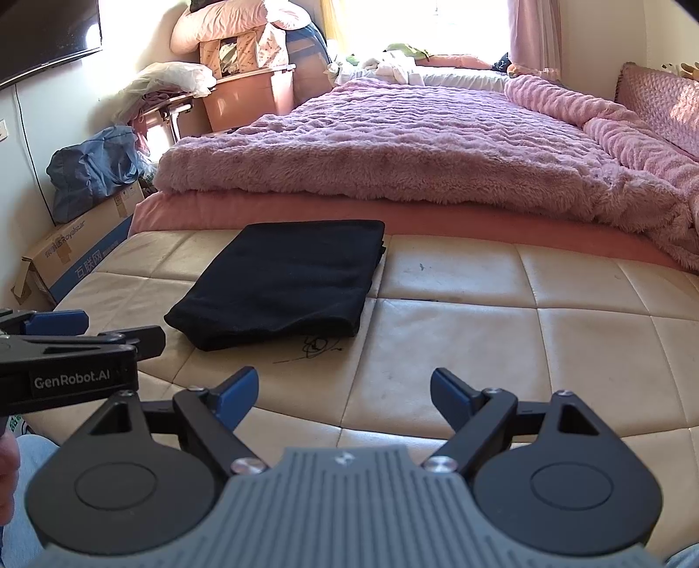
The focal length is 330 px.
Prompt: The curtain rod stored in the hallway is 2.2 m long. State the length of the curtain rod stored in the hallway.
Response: 2.2 m

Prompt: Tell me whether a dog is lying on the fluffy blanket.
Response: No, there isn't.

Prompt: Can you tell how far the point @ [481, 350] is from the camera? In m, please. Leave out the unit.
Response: 0.324

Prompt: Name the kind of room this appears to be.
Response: A bedroom.

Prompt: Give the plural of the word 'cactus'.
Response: Cacti (or cactuses).

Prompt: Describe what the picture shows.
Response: A gripper faces a folded black cloth on a cream padded surface, with a fluffy pinkish-purple blanket, a window and piled belongings behind it.

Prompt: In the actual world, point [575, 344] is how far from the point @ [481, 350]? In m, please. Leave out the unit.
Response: 0.123

